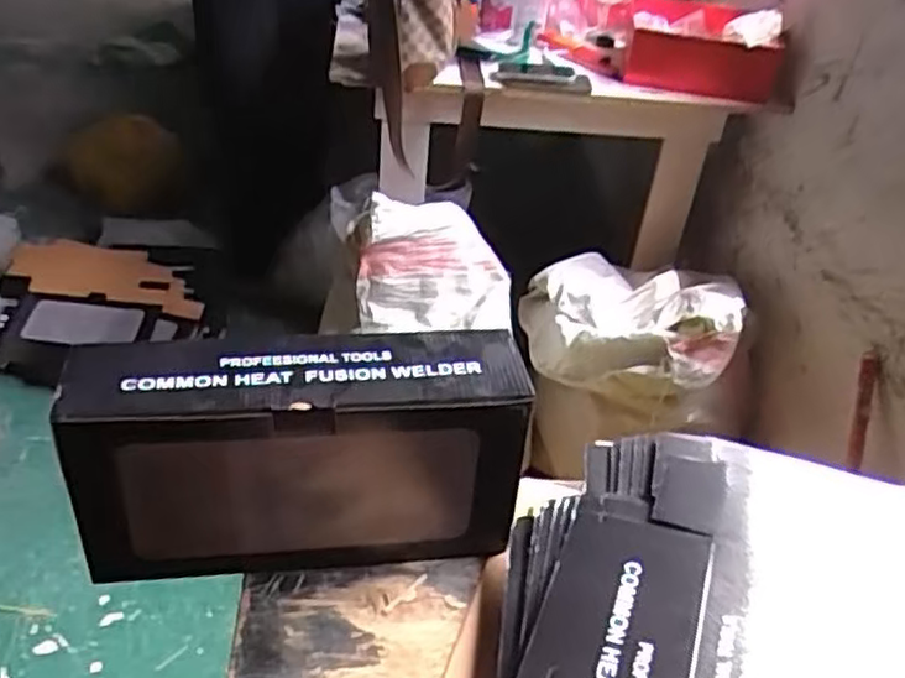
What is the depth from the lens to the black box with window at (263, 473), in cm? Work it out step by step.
Edges: (59, 467), (527, 434)
True size across the view ≈ 38.0 cm
Apparent size = √((527 − 59)² + (467 − 434)²) = 469 px
Focal length ≈ 840 px
Depth = focal length × true size ÷ apparent size = 840 × 38.0 ÷ 469 = 68.1 cm
